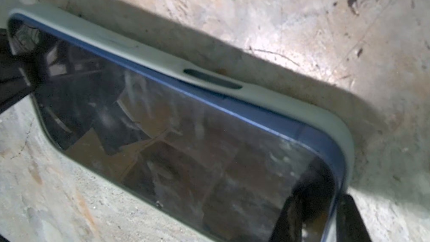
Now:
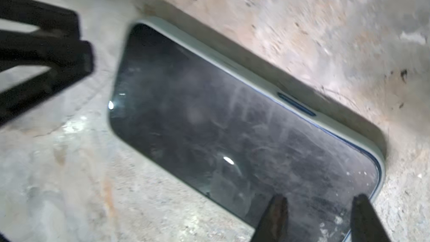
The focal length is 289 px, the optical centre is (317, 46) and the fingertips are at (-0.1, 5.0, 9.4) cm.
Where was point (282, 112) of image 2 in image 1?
[186, 102]
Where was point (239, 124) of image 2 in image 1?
[150, 123]
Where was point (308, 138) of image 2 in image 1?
[227, 131]
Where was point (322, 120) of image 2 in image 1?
[248, 96]
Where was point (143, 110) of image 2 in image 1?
[64, 120]
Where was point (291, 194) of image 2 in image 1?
[238, 202]
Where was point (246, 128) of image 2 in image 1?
[159, 127]
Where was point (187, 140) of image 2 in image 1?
[114, 148]
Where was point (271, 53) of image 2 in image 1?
[178, 15]
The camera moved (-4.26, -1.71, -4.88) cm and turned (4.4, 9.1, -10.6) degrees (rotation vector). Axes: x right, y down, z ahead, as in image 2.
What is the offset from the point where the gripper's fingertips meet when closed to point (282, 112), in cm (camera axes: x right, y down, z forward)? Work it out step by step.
In image 1: (186, 102)
Lens distortion: small
Corrected for the turn = (186, 102) rotated by (-4.4, -9.1, 10.6) degrees = (112, 99)
Disparity in x = 112 − 282 = -170 px
Pixels from centre = 112 − 317 = -205 px
Depth = (focal length × move right − pixels from centre × move ahead) ÷ disparity = (289 × (-4.26) − (-205) × (-4.88)) ÷ (-170) = (-1231.14 − 1000.4) ÷ (-170) = -2231.54 ÷ (-170) = 13.1 cm
Right of the camera ≈ -1.6 cm
Down from the camera ≈ 2.8 cm
Offset = (right, down, depth) − fingertips = (-1.6, 2.8, 13.1) − (-0.1, 5.0, 9.4) = (-1.5, -2.2, 3.7) cm
Is that point where the fingertips would close? no
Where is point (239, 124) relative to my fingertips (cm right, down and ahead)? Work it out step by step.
In image 1: (150, 123)
Lens distortion: small
Corrected for the turn = (150, 123) rotated by (-4.4, -9.1, 10.6) degrees = (62, 117)
Disparity in x = 62 − 239 = -177 px
Pixels from centre = 62 − 317 = -255 px
Depth = (focal length × move right − pixels from centre × move ahead) ÷ disparity = (289 × (-4.26) − (-255) × (-4.88)) ÷ (-177) = (-1231.14 − 1244.4) ÷ (-177) = -2475.54 ÷ (-177) = 14.0 cm
Right of the camera ≈ -3.8 cm
Down from the camera ≈ 3.6 cm
Offset = (right, down, depth) − fingertips = (-3.8, 3.6, 14.0) − (-0.1, 5.0, 9.4) = (-3.7, -1.4, 4.6) cm
Is that point where the fingertips would close? no
